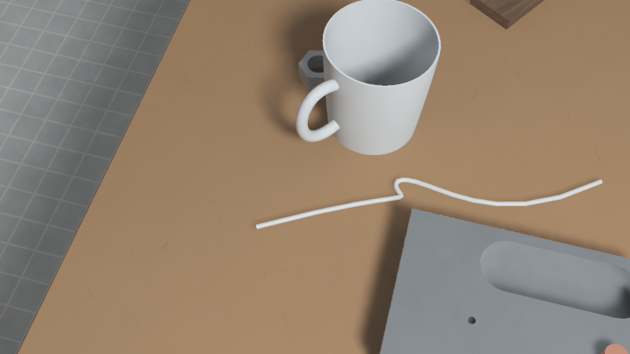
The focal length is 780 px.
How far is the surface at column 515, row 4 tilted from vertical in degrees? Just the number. 90
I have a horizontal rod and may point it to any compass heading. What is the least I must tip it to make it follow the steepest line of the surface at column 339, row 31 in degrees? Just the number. 87
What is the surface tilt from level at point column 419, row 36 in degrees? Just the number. 87
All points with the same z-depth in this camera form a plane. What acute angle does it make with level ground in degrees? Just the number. 32
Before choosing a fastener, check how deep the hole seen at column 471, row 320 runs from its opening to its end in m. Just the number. 0.007
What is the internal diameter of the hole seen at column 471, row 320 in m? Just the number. 0.006
